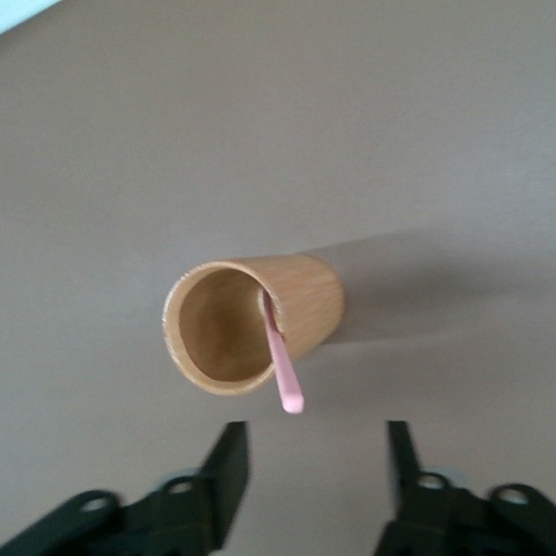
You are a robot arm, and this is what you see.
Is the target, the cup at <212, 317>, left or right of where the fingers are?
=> Looks like left.
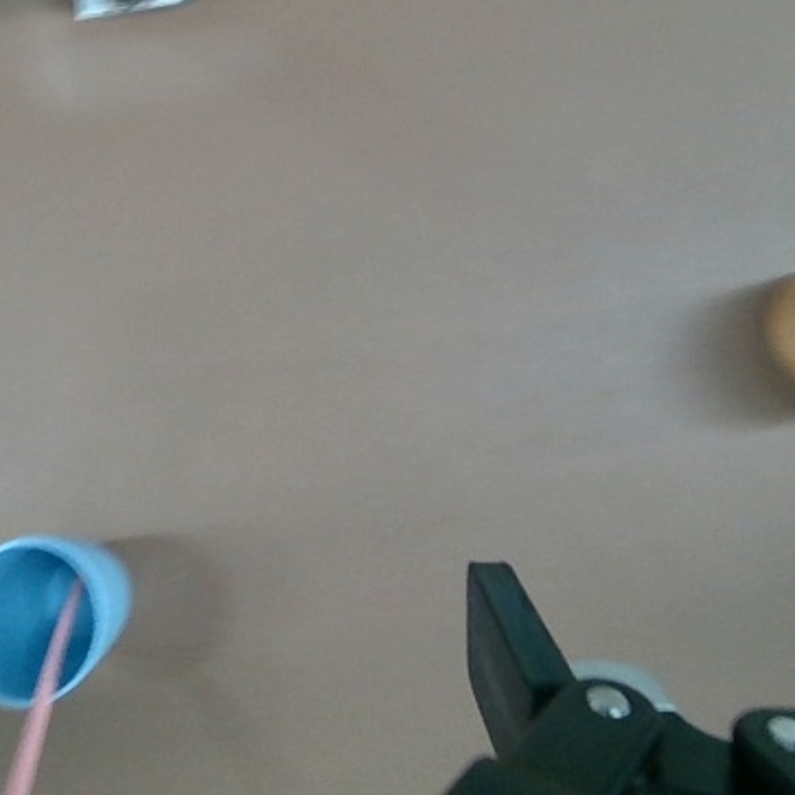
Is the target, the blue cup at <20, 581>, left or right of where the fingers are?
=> Looks like left.
